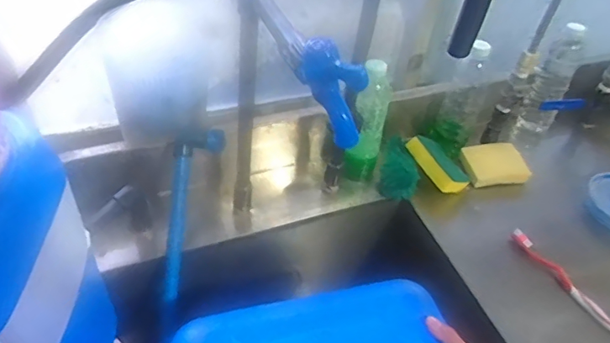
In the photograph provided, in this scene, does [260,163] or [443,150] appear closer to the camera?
[443,150]

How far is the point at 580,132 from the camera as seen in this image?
990mm

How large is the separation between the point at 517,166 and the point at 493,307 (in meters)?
0.282

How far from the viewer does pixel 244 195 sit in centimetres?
74.2

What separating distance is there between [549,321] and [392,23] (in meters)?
0.527

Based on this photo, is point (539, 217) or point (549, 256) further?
point (539, 217)

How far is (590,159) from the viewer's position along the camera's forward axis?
996 mm

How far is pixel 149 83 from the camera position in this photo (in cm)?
69.0

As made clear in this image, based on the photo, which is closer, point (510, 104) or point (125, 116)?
point (125, 116)

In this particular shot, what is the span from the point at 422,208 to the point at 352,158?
0.135 m

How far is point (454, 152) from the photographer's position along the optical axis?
0.859 m

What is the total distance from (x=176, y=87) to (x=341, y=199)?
1.041 feet

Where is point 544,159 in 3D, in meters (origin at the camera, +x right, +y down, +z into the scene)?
(0.462, -0.023, 0.971)

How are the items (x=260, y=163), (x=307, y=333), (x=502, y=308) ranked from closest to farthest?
(x=307, y=333) → (x=502, y=308) → (x=260, y=163)

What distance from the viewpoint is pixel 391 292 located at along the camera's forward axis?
609 millimetres

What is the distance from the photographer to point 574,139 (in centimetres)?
98.8

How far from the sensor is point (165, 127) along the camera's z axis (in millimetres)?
714

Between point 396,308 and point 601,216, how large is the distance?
42.7 centimetres

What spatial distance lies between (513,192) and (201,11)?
574 mm

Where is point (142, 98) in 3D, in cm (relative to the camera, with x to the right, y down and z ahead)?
(-22.5, -10.1, 70.2)

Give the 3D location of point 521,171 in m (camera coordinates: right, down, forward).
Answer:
(0.364, 0.001, 0.849)

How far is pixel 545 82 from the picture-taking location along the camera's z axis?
90.0cm

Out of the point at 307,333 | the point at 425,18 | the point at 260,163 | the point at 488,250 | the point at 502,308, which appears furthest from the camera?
the point at 260,163
